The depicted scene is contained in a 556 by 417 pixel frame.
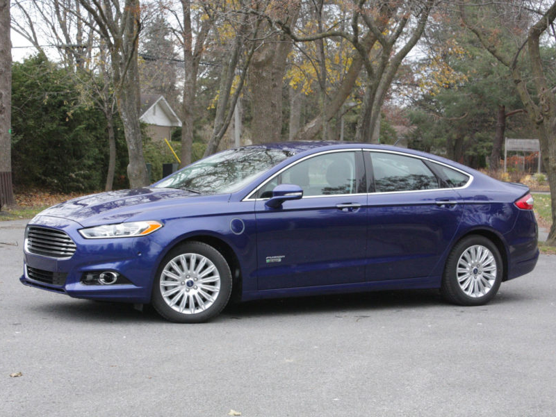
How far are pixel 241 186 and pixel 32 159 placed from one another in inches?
733

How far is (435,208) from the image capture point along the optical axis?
7.41 meters

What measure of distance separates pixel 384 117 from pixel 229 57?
3755 cm

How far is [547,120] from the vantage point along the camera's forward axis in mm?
13273

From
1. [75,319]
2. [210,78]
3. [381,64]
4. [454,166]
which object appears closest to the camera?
[75,319]

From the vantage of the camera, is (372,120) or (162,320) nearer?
(162,320)

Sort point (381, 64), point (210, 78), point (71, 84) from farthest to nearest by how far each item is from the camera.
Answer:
point (210, 78), point (71, 84), point (381, 64)

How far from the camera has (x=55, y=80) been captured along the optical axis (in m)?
24.2

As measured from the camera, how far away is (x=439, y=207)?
24.4ft

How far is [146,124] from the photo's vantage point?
99.0 ft

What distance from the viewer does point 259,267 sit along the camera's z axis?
21.6 ft

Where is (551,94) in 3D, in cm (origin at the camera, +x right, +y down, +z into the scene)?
(485, -203, 1305)

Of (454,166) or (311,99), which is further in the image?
(311,99)

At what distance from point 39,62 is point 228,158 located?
19.3m

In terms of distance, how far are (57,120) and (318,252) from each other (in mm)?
19072

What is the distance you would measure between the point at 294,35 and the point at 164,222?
906 cm

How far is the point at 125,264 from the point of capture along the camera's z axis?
6094 millimetres

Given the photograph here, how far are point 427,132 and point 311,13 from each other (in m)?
32.7

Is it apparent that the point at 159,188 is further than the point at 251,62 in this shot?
No

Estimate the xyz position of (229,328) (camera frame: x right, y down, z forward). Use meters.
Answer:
(-0.42, 1.04, 6.35)

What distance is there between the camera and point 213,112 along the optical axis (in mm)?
58719

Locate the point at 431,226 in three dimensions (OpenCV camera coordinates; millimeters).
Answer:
(1535, 185, 7363)

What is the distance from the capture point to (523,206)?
25.8 ft
